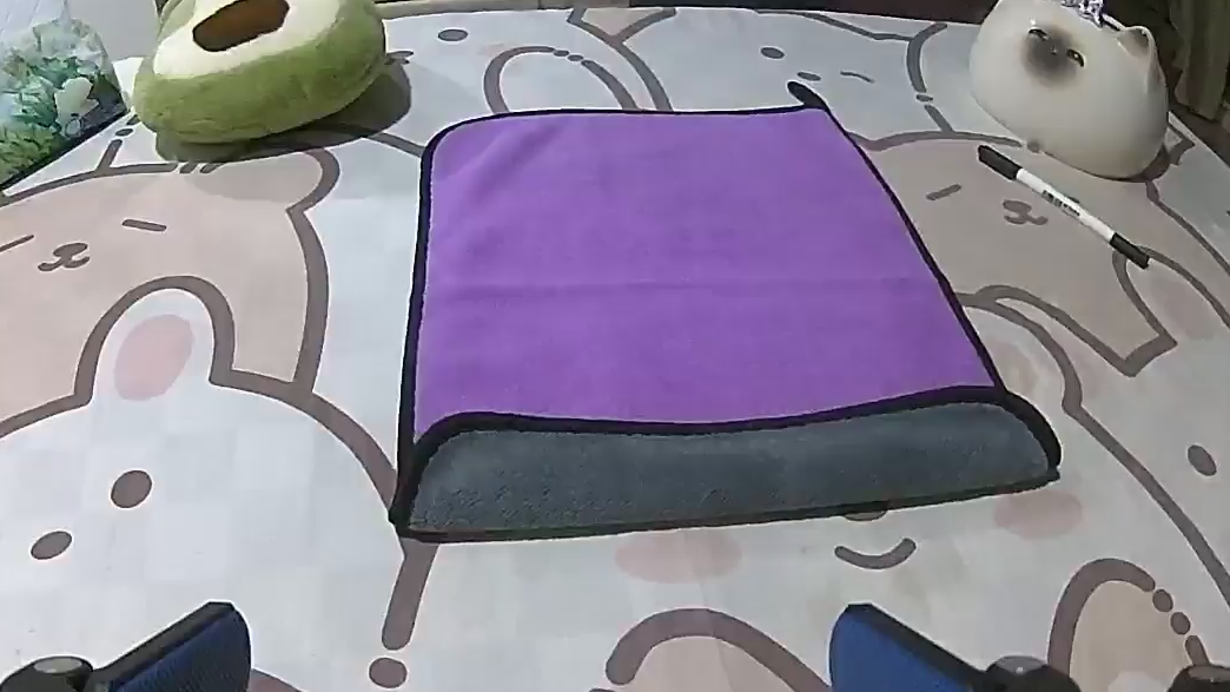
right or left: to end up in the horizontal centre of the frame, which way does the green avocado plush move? Right.
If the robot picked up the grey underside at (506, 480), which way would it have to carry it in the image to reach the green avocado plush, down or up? Up.
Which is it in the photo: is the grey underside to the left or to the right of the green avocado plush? Right.
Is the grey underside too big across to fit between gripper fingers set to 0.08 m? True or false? False.
